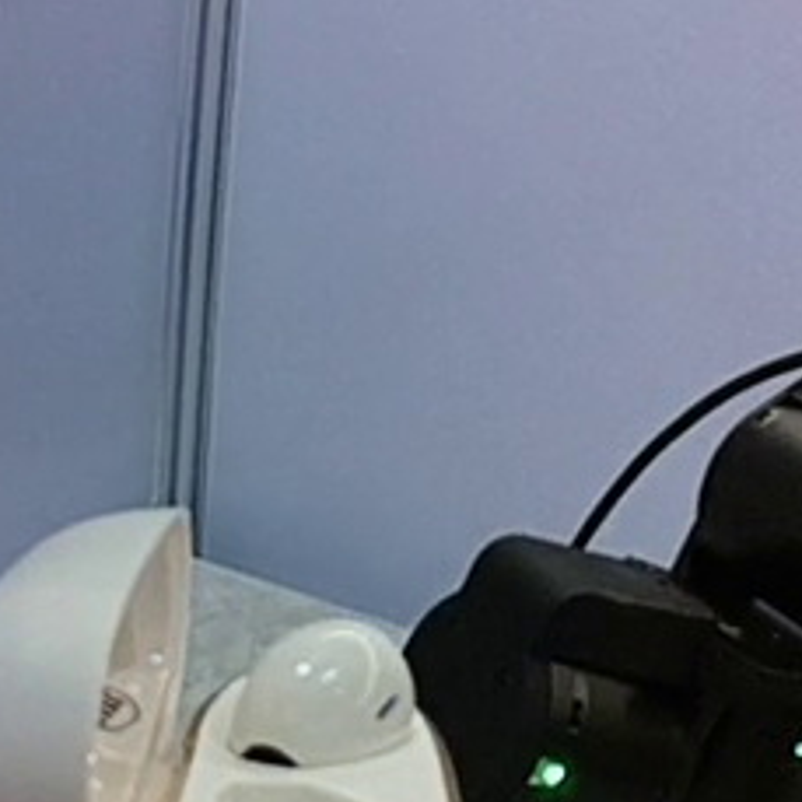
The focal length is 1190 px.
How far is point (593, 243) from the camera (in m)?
0.813
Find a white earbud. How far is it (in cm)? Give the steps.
Location: (323, 698)
Edge pixels: (243, 693), (411, 693)
Apparent size = 411 - 243 = 168 px
Actual size ≈ 1.3 cm
Distance from the camera = focal length · actual size / apparent size = 1190 · 1.3 / 168 = 9.2 cm
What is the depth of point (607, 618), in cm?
26.2
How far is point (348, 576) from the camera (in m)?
0.980
